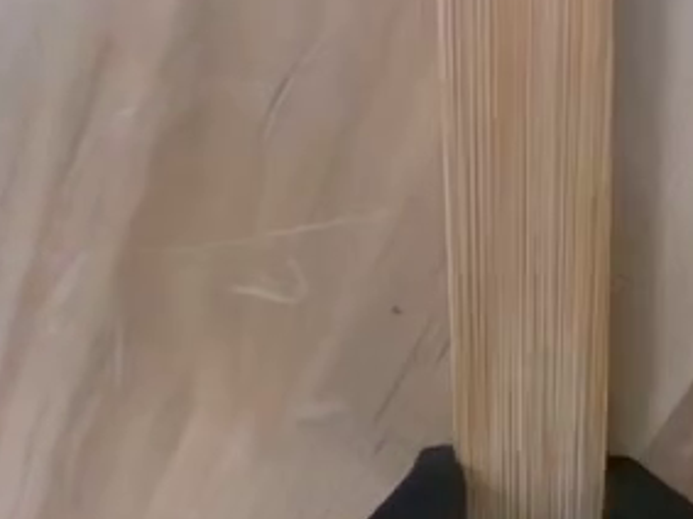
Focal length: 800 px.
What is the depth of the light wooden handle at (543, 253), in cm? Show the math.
True span: about 1.6 cm
Edge pixels: (449, 253), (608, 253)
Span in the image = 608 - 449 = 159 px
Distance = focal length * true span / span in the image = 800 * 1.6 / 159 = 8.1 cm
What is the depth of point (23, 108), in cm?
7.3
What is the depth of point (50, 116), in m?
0.074
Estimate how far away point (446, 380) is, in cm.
8.6
